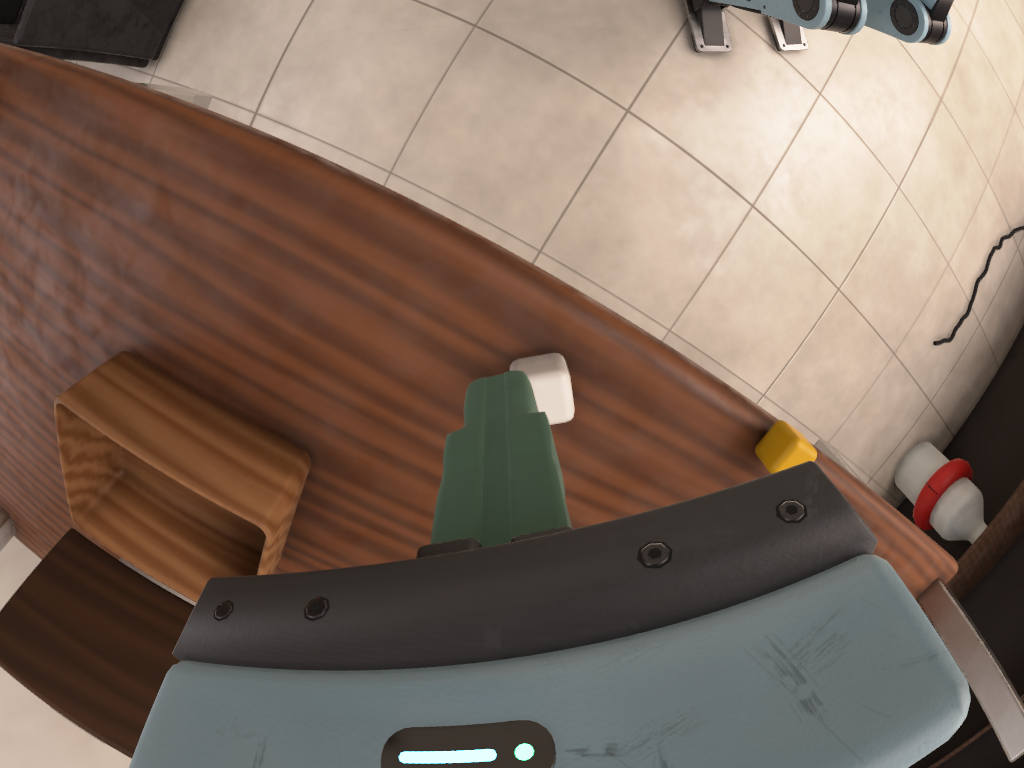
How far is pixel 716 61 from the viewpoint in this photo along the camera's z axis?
792mm

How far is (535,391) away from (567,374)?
19 millimetres

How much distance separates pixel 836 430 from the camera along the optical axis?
1253 mm

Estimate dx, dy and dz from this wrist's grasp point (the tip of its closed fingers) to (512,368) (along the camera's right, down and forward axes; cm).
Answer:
(0.3, -1.4, 10.8)

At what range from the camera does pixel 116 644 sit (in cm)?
20.1

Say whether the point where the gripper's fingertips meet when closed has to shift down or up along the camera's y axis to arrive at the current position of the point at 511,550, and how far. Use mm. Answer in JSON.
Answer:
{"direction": "down", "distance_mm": 19}

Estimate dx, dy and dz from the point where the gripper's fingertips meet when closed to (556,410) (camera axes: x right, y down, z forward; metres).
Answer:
(0.027, 0.009, 0.098)

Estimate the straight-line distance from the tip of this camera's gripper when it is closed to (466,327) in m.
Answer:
0.119

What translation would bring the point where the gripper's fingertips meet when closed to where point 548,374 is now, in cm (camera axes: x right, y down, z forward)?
(2.2, -1.0, 9.1)

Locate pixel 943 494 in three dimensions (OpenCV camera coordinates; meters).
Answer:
(1.541, 0.395, 1.091)

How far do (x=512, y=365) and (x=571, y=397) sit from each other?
39mm

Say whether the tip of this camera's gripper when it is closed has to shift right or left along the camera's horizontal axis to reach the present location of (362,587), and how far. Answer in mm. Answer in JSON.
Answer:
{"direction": "left", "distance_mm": 20}

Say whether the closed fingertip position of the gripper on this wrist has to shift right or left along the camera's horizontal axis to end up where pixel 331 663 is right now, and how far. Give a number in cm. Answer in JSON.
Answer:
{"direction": "left", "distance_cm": 2.2}

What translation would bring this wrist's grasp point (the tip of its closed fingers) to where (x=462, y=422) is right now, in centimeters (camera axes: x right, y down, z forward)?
(-2.9, 1.9, 13.9)

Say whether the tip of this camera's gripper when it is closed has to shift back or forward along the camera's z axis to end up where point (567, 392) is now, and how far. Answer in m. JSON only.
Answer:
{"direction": "forward", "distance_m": 0.094}

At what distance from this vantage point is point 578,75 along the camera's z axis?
823 mm

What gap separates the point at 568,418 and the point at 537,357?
40mm

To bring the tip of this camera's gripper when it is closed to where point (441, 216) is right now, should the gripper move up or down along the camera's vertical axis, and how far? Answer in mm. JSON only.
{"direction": "up", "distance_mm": 102}

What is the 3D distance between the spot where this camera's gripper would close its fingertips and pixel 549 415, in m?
0.103

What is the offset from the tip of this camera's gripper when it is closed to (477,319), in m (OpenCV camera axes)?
(-0.017, -0.042, 0.108)
